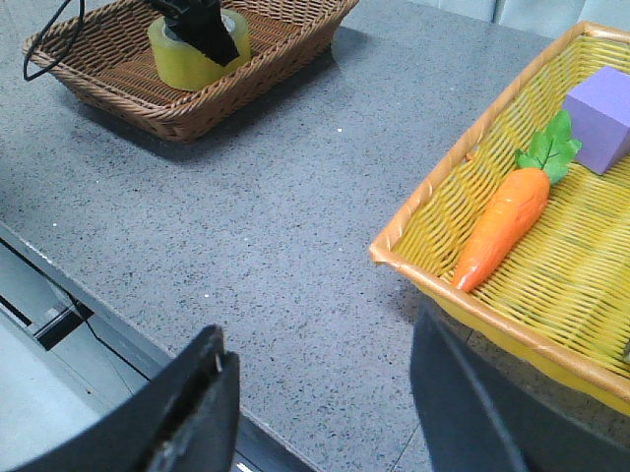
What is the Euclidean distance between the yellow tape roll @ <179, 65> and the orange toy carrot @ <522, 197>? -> Estimated: 37.0 cm.
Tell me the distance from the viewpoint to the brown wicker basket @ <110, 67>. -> Around 59.1 cm.
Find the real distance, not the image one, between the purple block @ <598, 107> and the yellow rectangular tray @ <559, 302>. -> 17.6 cm or so.
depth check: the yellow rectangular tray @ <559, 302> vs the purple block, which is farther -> The purple block is more distant.
